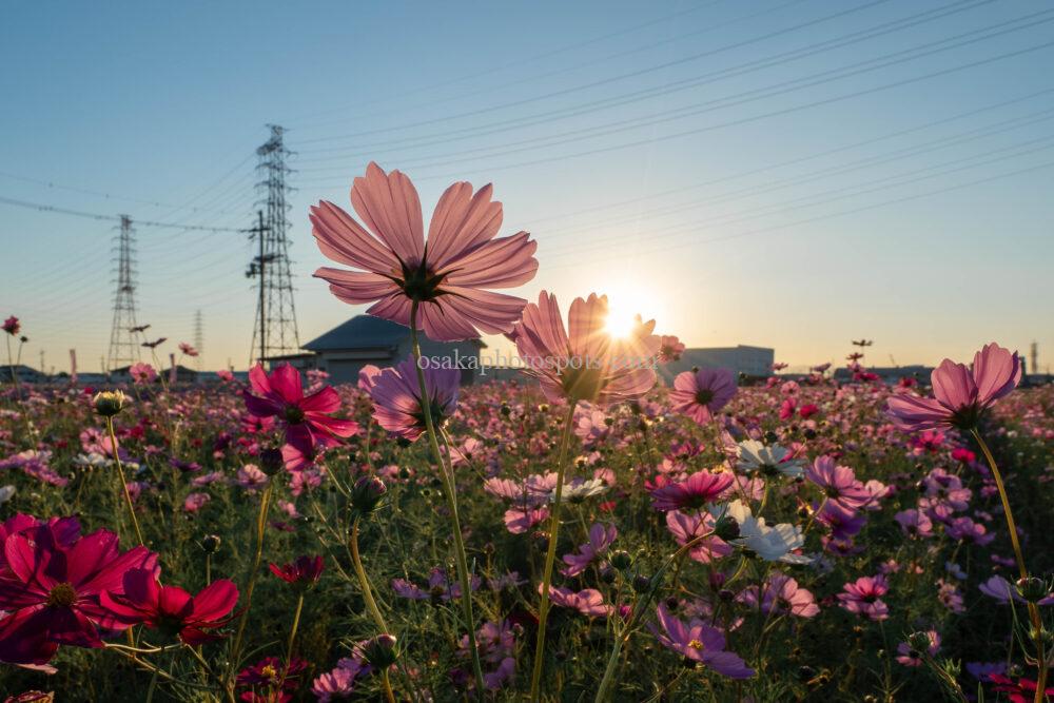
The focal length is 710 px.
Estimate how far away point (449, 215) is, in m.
0.313
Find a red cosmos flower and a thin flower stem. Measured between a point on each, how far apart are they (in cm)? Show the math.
Red cosmos flower: at (172, 606), depth ≈ 32.1 cm
Thin flower stem: at (252, 579), depth ≈ 40.5 cm
Gap across the image ≈ 1.5 cm
Depth gap = 40.5 - 32.1 = 8.4 cm
Straight-line distance = sqrt(gap across the image^2 + depth gap^2) = sqrt(1.5^2 + 8.4^2) = 8.5 cm
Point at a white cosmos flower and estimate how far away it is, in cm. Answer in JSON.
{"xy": [764, 534], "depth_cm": 45.0}
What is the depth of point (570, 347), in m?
0.330
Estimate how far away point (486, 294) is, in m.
0.321
